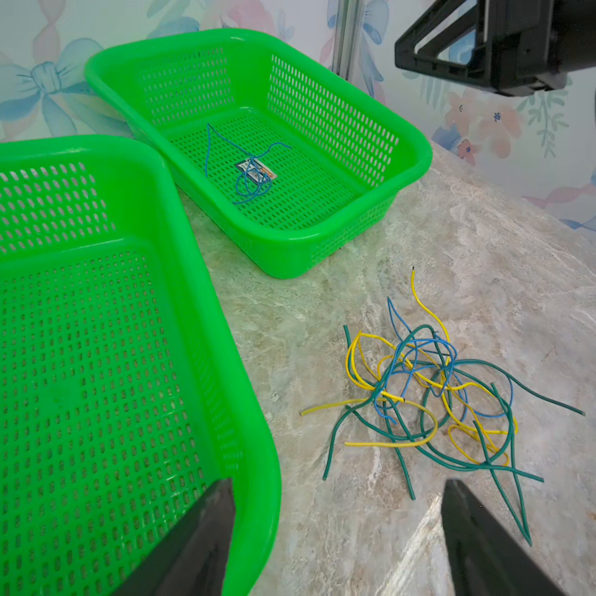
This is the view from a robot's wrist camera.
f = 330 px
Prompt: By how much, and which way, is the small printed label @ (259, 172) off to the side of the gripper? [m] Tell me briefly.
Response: Should be 0.112 meters left.

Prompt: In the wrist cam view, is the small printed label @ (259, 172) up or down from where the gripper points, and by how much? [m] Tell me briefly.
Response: The small printed label @ (259, 172) is 0.030 meters up.

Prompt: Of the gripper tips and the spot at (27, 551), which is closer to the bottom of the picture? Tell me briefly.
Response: The spot at (27, 551) is nearer the bottom of the picture than the gripper tips.

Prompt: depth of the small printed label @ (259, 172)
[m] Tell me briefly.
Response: Approximately 0.462 meters.

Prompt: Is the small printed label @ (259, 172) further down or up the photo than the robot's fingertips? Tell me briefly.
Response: In the photo, the small printed label @ (259, 172) appears further up.

